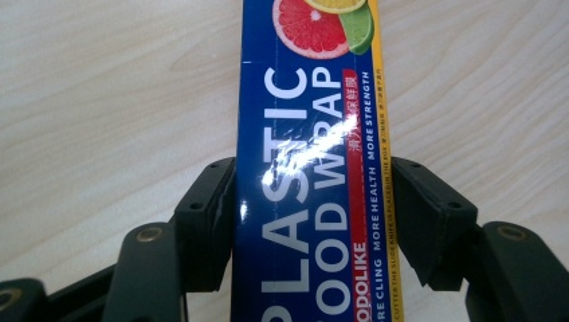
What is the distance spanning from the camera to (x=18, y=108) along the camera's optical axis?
5.20 inches

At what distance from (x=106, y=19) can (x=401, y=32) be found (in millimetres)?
161

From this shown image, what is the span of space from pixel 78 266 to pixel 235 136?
88 mm

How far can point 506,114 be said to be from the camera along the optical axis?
17.0 centimetres

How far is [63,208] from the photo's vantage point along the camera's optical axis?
0.414 feet

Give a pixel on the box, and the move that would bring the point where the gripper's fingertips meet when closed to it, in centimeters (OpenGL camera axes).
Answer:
(309,121), offset (-0.2, 1.9, 2.9)

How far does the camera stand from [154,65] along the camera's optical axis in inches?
5.69

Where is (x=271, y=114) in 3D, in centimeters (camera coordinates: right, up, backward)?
(-0.4, 1.4, -8.5)

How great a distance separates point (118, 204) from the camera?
130mm

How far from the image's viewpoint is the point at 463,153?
0.160 metres

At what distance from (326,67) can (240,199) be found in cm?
4.7

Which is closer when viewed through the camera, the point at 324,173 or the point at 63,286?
the point at 324,173

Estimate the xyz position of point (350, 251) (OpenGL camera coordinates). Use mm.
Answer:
(17, -24, -77)

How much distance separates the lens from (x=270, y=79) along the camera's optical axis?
8.7 centimetres

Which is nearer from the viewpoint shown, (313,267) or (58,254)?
(313,267)

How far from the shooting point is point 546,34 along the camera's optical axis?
0.615 ft

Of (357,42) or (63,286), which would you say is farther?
(63,286)

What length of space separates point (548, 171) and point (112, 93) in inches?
9.42
